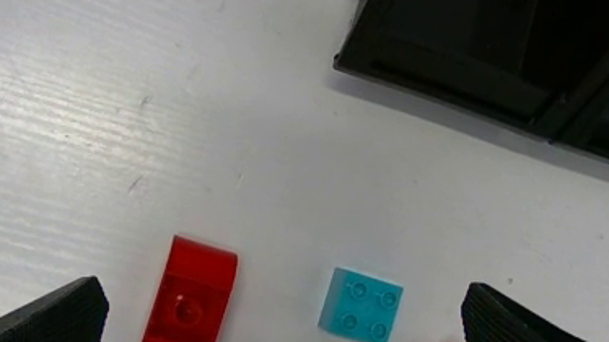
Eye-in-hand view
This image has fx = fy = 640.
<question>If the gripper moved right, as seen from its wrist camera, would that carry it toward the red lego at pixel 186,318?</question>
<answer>no</answer>
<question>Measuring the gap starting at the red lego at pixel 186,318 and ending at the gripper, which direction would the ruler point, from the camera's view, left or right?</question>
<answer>right</answer>
